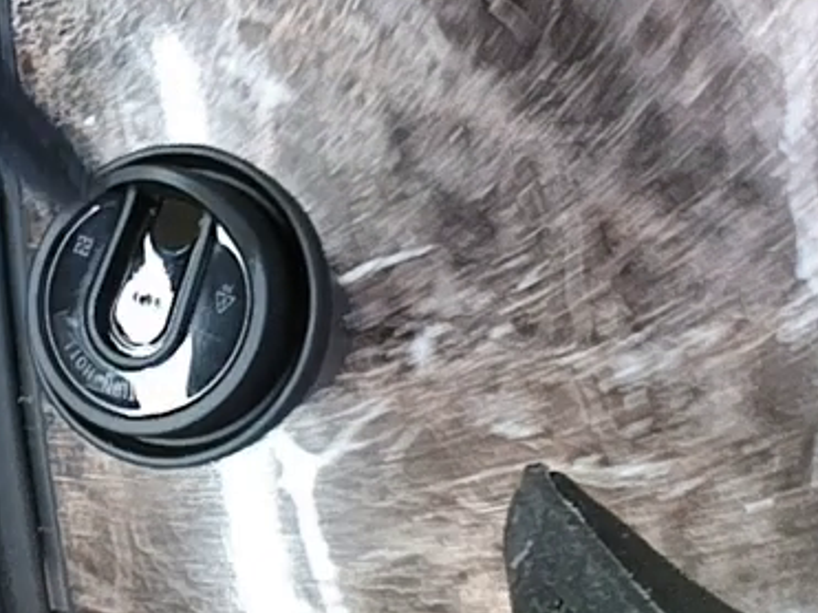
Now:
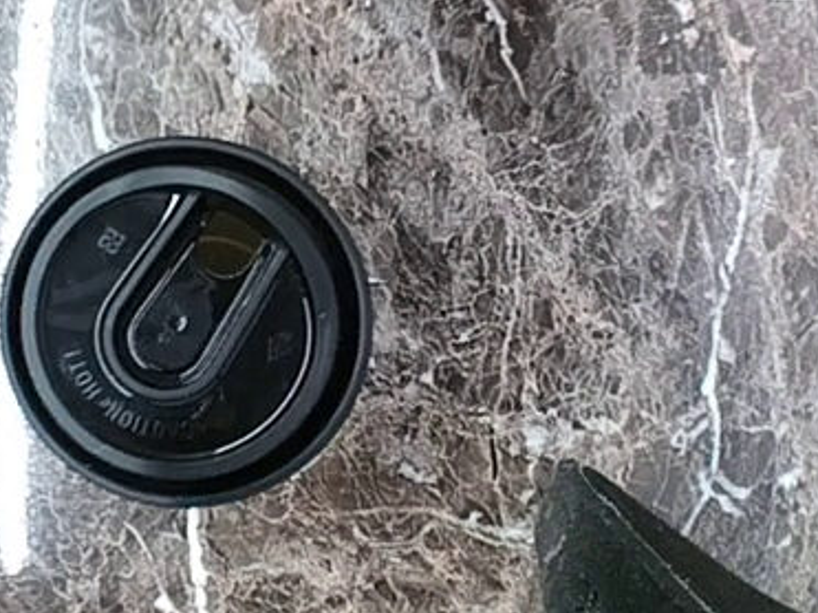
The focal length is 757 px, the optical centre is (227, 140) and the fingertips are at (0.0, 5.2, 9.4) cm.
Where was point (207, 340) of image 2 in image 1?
[172, 307]
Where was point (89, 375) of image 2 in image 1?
[85, 360]
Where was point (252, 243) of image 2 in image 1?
[195, 219]
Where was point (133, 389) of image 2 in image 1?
[119, 361]
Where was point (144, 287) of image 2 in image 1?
[115, 277]
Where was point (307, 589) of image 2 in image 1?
[427, 569]
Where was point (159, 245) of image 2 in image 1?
[116, 238]
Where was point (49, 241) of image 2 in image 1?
[49, 265]
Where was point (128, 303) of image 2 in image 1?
[103, 291]
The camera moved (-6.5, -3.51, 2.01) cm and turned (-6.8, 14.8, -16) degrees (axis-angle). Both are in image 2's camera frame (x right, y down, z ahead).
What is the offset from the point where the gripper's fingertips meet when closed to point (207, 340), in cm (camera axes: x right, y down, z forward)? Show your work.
Same point in image 1: (172, 307)
Lens distortion: small
Corrected for the turn = (172, 307) rotated by (6.8, -14.8, 16) degrees = (-62, 172)
Shift in x = -62 − 207 = -269 px
Pixels from centre = -62 − 227 = -289 px
Depth = (focal length × move right − pixels from centre × move ahead) / shift = (757 × (-6.5) − (-289) × 2.01) / (-269) = (-4920.5 − (-580.89)) / (-269) = -4339.61 / (-269) = 16.1 cm
Right of the camera = (x − centre x) × depth / focal length = (207 − 227) × 16.1 / 757 = -0.4 cm
Down from the camera = (y − centre y) × depth / focal length = (340 − 140) × 16.1 / 757 = 4.3 cm
Offset = (right, down, depth) − fingertips = (-0.4, 4.3, 16.1) − (0.0, 5.2, 9.4) = (-0.4, -0.9, 6.7) cm
Is that point where the fingertips would close? no
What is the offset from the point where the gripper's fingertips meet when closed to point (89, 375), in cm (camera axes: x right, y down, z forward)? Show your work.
Same point in image 1: (85, 360)
Lens distortion: small
Corrected for the turn = (85, 360) rotated by (6.8, -14.8, 16) degrees = (-173, 203)
Shift in x = -173 − 89 = -262 px
Pixels from centre = -173 − 227 = -400 px
Depth = (focal length × move right − pixels from centre × move ahead) / shift = (757 × (-6.5) − (-400) × 2.01) / (-262) = (-4920.5 − (-804)) / (-262) = -4116.5 / (-262) = 15.7 cm
Right of the camera ≈ -3.0 cm
Down from the camera ≈ 5.1 cm
Offset = (right, down, depth) − fingertips = (-3.0, 5.1, 15.7) − (0.0, 5.2, 9.4) = (-3.0, -0.1, 6.3) cm
Is that point where the fingertips would close? no
